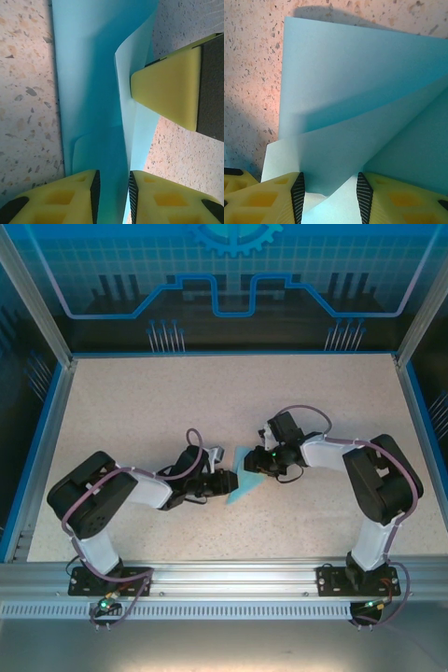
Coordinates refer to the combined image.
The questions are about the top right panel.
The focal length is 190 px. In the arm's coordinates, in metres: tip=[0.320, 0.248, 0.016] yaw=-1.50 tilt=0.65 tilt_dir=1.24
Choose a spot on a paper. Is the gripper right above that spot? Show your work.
Paper: pixel (366, 92)
Where the gripper would land: (336, 176)
Gap right in the picture: about 0.015 m
Gap up in the picture: about 0.045 m
Picture right, in the arm's axes = (cos(yaw), sin(yaw)) = (cos(-1.50), sin(-1.50)) = (0.071, -0.997)
Picture up, in the arm's axes = (-sin(yaw), cos(yaw)) = (0.997, 0.071)
Move = gap right * picture right + gap up * picture up = 0.015 * (0.071, -0.997) + 0.045 * (0.997, 0.071) = (0.046, -0.012) m
Goal = tip + move = (0.320, 0.248) + (0.046, -0.012) = (0.366, 0.236) m
Distance to move = sqrt(0.046^2 + (-0.012)^2) = 0.048 m
Lined up (within 0.02 m)? 0.048 >= 0.02, so no
